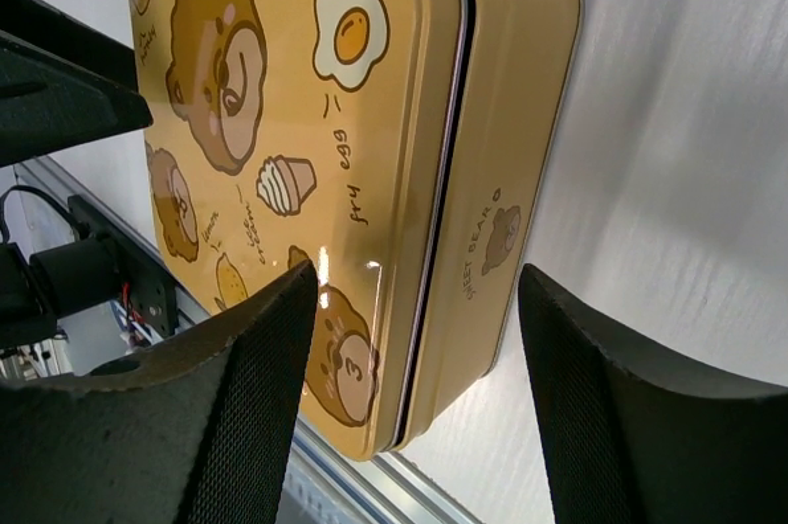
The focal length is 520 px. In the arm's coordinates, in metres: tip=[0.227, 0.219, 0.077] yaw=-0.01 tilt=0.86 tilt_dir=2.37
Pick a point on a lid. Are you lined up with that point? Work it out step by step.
Lid: pixel (295, 33)
Spot straight below the gripper: (427, 269)
Offset right in the picture ≈ -0.040 m
Offset up in the picture ≈ 0.066 m
Picture right, in the arm's axes = (cos(yaw), sin(yaw)) = (cos(-0.01), sin(-0.01)) = (1.000, -0.010)
Picture up, in the arm's axes = (-sin(yaw), cos(yaw)) = (0.010, 1.000)
Move = offset right × picture right + offset up × picture up = -0.040 × (1.000, -0.010) + 0.066 × (0.010, 1.000) = (-0.039, 0.066) m
Goal = tip + move = (0.227, 0.219) + (-0.039, 0.066) = (0.188, 0.285) m
Distance to move = √((-0.039)² + 0.066²) = 0.077 m
Lined up (within 0.02 m)? 0.077 ≥ 0.02, so no
